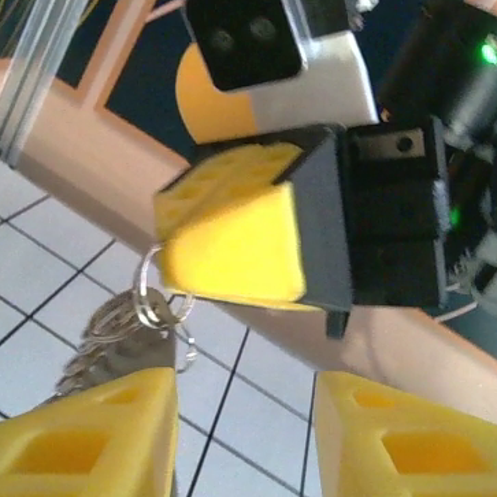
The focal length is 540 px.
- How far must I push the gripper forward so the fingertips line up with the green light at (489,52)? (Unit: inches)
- The green light at (489,52): 6.7 inches.
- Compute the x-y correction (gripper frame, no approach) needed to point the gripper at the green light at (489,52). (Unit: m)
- The alignment correction needed for the green light at (489,52) in the gripper's own frame is 0.107 meters to the right and 0.025 meters up.
